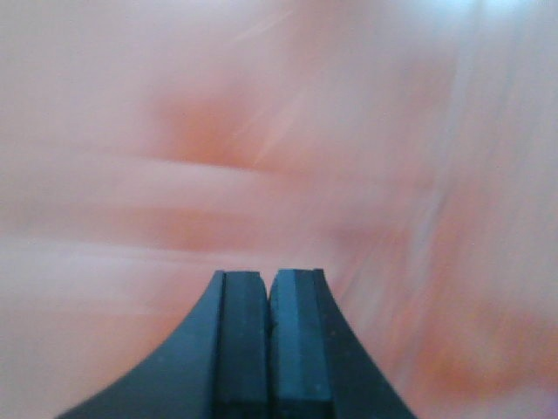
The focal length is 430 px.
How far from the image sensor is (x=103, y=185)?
0.691ft

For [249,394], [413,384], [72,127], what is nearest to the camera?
[249,394]

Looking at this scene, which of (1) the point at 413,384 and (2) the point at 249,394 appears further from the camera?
(1) the point at 413,384

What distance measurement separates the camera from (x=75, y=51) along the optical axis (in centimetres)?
20.5

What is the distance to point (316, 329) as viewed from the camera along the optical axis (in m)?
0.085

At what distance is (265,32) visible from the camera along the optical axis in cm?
22.1

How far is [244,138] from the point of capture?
0.223 meters

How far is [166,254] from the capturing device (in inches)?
8.58

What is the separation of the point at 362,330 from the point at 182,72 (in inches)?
6.49

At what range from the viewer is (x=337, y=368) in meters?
0.075

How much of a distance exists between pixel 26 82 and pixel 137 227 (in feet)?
0.275

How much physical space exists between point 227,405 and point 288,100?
17.7 centimetres

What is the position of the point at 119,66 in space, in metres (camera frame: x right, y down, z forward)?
(-0.072, -0.059, 0.209)

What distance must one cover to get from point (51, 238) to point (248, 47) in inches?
5.29

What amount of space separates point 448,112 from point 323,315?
0.187 m

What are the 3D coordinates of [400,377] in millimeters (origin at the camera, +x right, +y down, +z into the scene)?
(73, 103, 240)

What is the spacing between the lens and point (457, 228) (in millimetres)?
245

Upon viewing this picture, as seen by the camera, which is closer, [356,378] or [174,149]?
[356,378]

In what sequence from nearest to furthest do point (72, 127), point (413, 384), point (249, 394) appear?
point (249, 394) < point (72, 127) < point (413, 384)

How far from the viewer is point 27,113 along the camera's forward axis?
8.00 inches

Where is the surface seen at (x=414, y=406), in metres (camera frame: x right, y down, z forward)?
(0.081, 0.120, 0.243)

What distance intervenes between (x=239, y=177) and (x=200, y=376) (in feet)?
0.522
